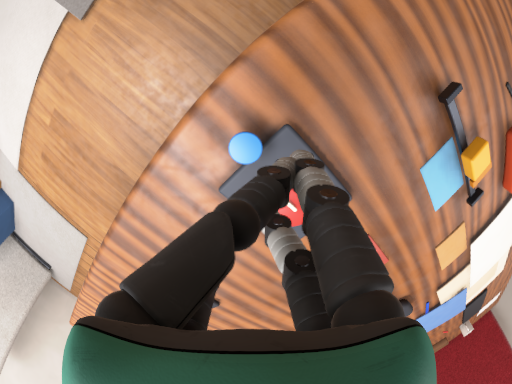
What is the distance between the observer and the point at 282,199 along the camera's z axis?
9.4cm

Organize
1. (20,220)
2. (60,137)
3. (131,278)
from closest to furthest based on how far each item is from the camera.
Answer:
(131,278) → (60,137) → (20,220)

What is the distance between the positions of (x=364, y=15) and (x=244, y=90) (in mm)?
162

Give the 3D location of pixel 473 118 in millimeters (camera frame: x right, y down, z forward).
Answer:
(343, -116, 207)

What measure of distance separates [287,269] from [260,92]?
177 millimetres

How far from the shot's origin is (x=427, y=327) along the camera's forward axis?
595mm

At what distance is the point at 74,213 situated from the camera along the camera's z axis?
117.3 cm

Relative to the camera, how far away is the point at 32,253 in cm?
136.7

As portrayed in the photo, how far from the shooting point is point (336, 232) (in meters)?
0.062

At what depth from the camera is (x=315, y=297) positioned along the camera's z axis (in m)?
0.080

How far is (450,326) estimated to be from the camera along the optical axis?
29.23 inches

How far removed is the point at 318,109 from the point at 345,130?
0.041 meters

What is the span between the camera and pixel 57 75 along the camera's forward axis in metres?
0.724

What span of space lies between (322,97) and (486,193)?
17.25 inches

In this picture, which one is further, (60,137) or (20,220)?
(20,220)

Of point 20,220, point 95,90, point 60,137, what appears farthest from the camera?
point 20,220

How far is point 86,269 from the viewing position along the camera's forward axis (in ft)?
4.860

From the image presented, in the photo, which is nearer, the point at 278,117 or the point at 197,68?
the point at 278,117

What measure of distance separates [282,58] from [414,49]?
0.168m

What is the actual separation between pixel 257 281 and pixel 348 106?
0.984ft

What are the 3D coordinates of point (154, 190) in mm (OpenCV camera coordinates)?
(-131, -2, 261)

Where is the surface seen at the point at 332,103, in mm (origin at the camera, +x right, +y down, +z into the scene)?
(82, -95, 212)

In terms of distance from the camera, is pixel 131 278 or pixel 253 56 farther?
pixel 253 56
